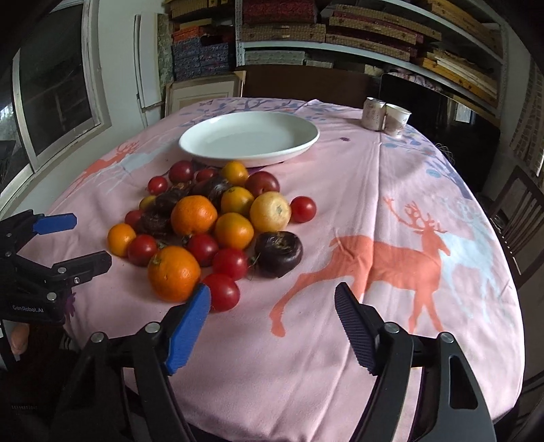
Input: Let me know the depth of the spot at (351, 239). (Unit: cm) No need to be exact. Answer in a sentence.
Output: From the lens, the spot at (351, 239) is about 21 cm away.
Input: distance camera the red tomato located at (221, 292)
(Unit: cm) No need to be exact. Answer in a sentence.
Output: The estimated depth of the red tomato located at (221, 292) from the camera is 14 cm.
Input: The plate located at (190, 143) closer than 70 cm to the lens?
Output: Yep.
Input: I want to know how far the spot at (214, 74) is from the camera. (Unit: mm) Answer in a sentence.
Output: Looking through the camera, the spot at (214, 74) is about 1191 mm away.
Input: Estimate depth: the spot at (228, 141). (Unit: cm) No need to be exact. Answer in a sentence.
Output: The spot at (228, 141) is at a depth of 38 cm.
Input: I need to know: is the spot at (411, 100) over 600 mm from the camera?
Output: Yep.
